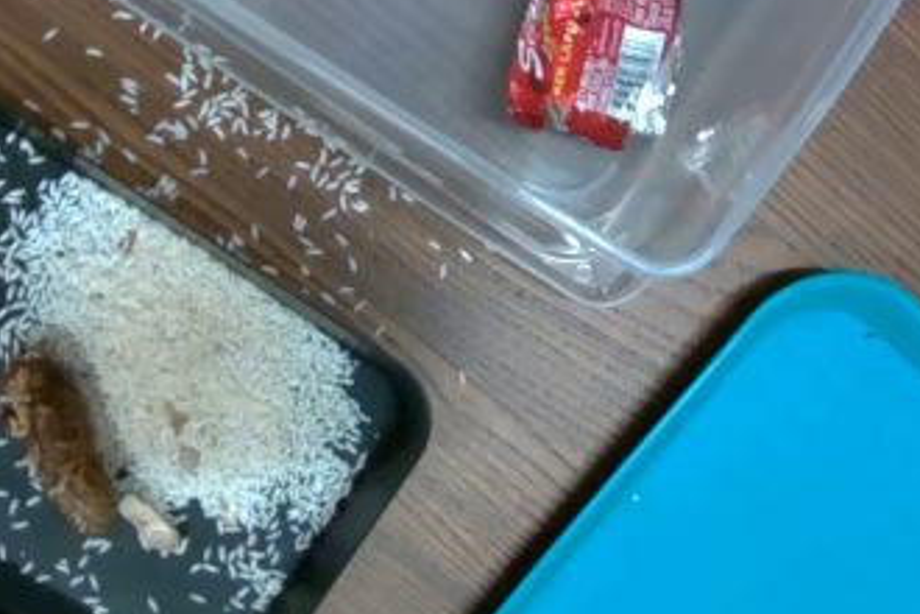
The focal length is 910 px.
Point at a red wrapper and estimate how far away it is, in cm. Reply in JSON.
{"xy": [600, 23], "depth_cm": 32.1}
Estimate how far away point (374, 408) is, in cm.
36.3
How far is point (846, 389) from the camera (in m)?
0.375
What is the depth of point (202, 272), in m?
0.349
